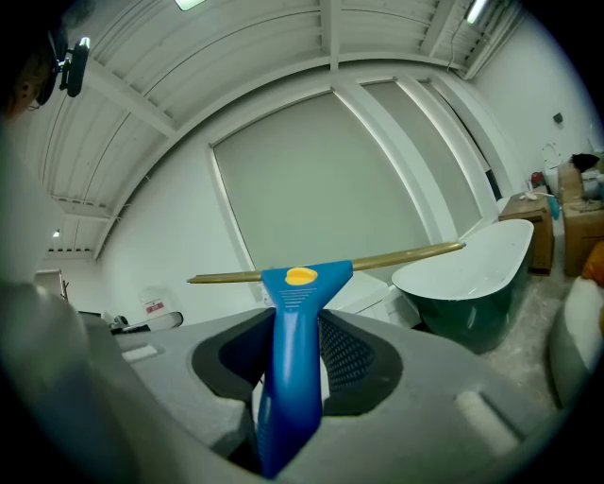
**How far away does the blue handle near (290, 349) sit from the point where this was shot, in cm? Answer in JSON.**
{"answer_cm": 7.9}

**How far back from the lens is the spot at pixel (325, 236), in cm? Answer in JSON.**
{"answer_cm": 113.6}

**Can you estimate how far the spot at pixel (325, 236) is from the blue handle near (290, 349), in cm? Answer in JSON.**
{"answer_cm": 107.8}

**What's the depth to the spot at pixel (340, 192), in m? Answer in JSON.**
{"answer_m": 1.122}

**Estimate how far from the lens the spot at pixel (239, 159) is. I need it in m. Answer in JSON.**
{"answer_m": 1.204}

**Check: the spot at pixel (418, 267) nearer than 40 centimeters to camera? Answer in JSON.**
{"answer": false}

